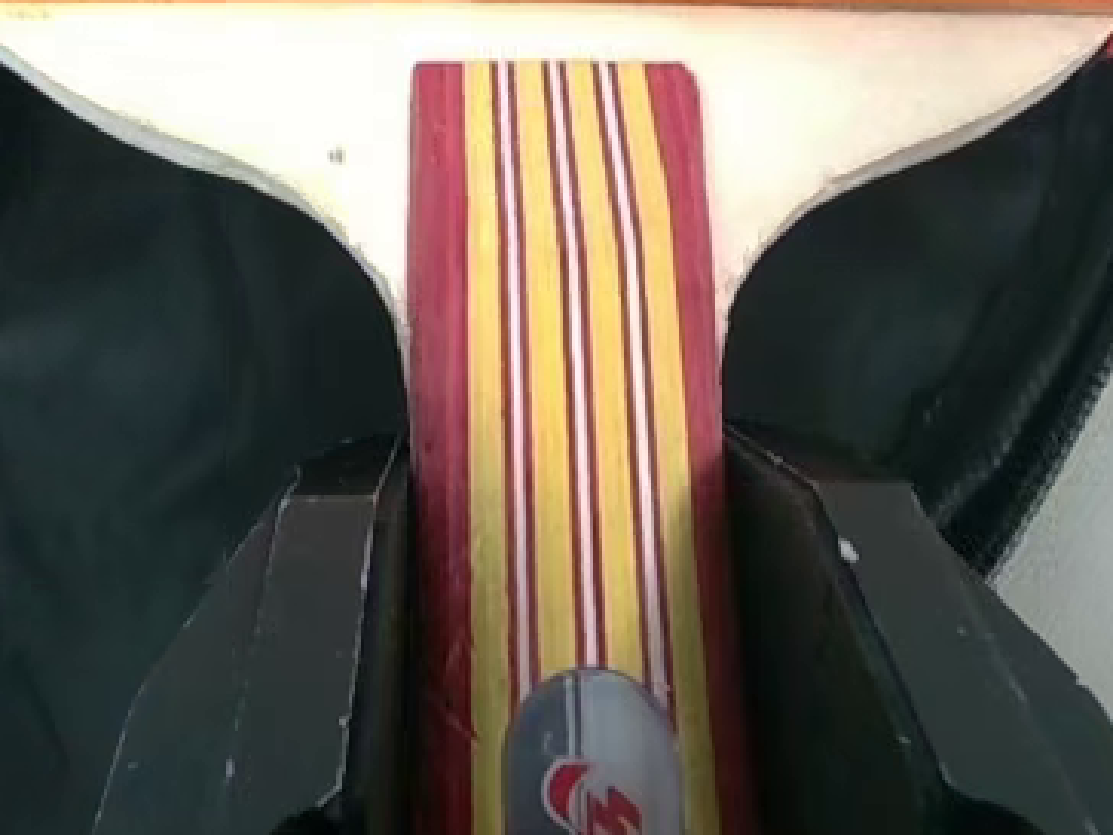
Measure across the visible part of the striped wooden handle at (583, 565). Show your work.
True size ≈ 2.1 cm
Opposite edges: (421, 568), (727, 564)
Size in the image = √((727 − 421)² + (568 − 564)²) = 306 px
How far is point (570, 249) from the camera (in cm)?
9.4
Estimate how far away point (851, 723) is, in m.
0.066
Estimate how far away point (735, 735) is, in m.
0.079
